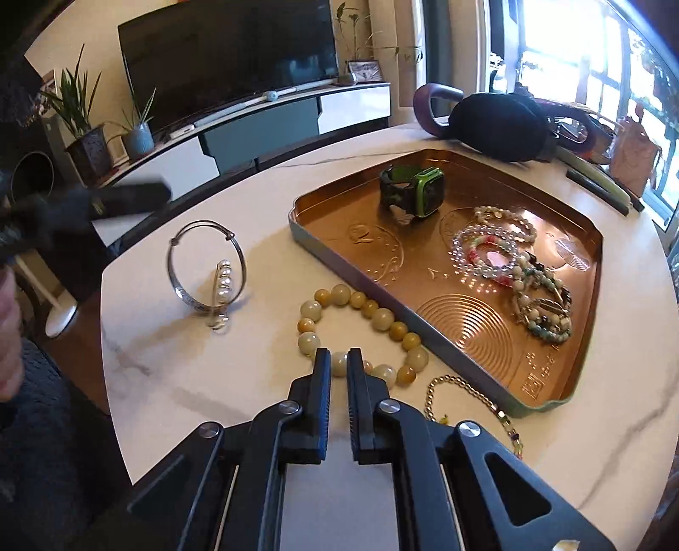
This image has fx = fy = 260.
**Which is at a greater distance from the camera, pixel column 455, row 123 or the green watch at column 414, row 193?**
Pixel column 455, row 123

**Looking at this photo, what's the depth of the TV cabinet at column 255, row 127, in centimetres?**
About 95.4cm

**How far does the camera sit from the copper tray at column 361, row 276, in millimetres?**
About 160mm

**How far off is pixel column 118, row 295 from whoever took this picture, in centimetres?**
About 19.8cm

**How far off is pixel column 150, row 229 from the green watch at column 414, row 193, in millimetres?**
About 1118mm

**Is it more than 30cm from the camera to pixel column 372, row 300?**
No

